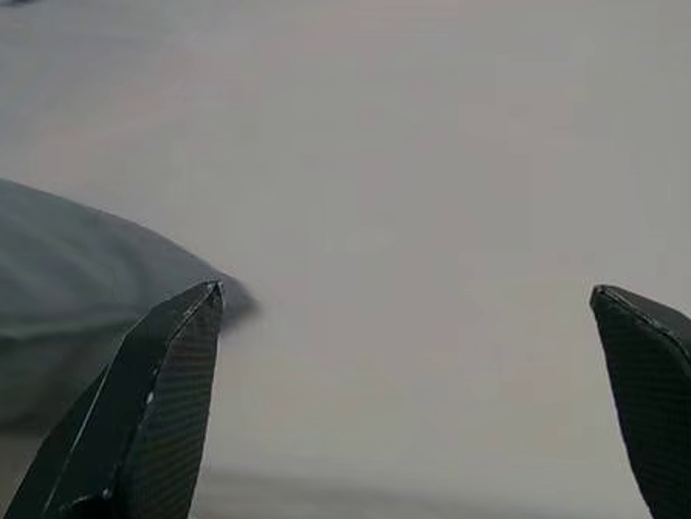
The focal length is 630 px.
Question: whats closer to the camera the spot at x=649, y=355 or the spot at x=222, y=494
Return JSON.
Answer: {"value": "spot at x=649, y=355"}

Question: For the spot at x=285, y=282 and the spot at x=439, y=516, which is farther from the camera? Return JSON.
Answer: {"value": "spot at x=285, y=282"}

Question: How distant is the spot at x=671, y=477 from the spot at x=222, y=494 in centimetres? No need to be exact. Return JSON.
Answer: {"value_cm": 38}

Question: How far away from the viewer does the spot at x=151, y=408 sit in centimetres? No need to be exact. Return JSON.
Answer: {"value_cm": 8}

Question: Guess how far the spot at x=671, y=477 is from the lens. Give it in centimetres. No need to be exact. Return JSON.
Answer: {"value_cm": 9}

Question: In this picture, how far from the camera is the spot at x=450, y=491 in centimetres? No need to be exact. Return JSON.
Answer: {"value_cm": 42}

Question: Roughly how far is the spot at x=450, y=491 from the spot at x=649, y=355 in the actual scene in centimetres? No need to be exact. Return JSON.
Answer: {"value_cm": 36}

